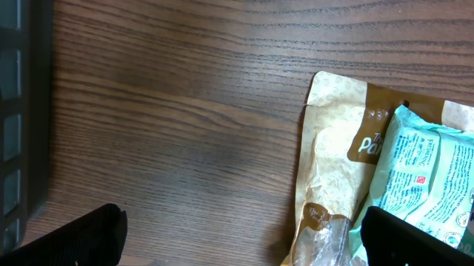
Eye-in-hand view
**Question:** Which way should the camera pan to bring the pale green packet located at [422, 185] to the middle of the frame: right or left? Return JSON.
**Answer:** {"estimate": "right"}

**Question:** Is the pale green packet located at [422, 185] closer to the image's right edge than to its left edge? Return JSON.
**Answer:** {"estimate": "yes"}

